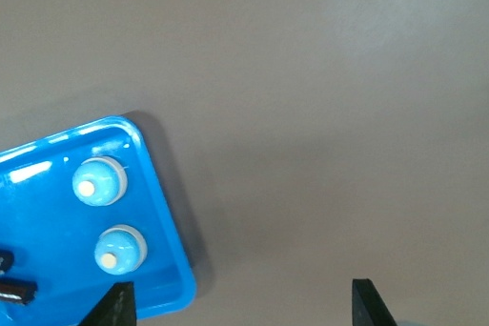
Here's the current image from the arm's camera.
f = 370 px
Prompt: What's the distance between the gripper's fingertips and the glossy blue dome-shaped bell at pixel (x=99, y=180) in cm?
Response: approx. 34.7 cm

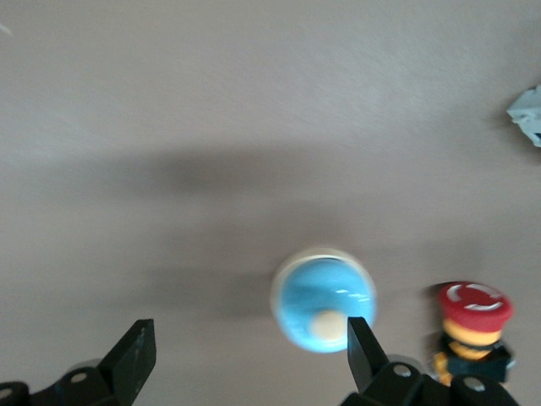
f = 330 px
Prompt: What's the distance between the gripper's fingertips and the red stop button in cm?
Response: approx. 13.2 cm

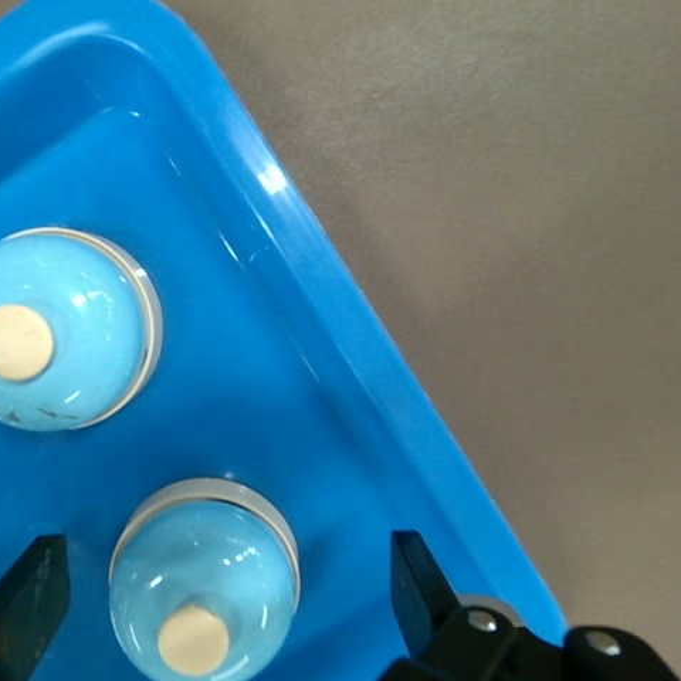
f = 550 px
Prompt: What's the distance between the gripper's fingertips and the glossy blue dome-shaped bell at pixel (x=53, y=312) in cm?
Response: approx. 8.4 cm

